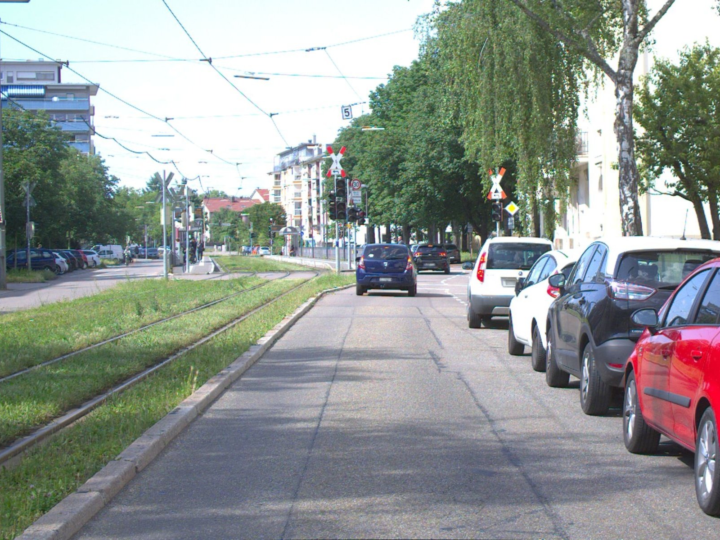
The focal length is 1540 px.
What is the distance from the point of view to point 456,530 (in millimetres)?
8262

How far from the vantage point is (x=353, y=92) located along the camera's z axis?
47823mm

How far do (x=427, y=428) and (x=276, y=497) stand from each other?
355cm

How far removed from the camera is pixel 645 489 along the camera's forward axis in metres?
9.55

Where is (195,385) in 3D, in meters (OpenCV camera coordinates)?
(-1.68, 1.17, 15.74)

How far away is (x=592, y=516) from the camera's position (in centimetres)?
869

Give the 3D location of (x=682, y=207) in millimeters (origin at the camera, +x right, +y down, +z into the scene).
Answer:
(10356, -2004, 49296)

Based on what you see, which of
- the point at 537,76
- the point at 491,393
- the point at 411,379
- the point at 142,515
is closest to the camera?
the point at 142,515

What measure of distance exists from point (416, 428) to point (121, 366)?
6.53 m

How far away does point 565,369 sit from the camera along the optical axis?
15.9m

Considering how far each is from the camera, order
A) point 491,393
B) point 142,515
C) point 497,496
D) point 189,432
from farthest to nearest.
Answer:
point 491,393 → point 189,432 → point 497,496 → point 142,515

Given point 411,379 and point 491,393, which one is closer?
point 491,393

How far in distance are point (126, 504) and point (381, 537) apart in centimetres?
172

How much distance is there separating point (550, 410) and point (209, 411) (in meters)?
3.13

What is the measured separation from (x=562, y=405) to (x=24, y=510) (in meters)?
7.26

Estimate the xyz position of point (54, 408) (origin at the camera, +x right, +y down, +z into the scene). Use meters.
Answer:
(-2.66, 1.20, 13.49)

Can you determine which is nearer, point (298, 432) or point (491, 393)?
point (298, 432)

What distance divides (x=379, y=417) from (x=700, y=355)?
4.78 meters

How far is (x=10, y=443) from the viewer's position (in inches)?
454

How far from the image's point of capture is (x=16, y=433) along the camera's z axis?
39.4ft

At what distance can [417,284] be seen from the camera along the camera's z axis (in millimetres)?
43360

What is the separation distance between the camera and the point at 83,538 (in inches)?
302
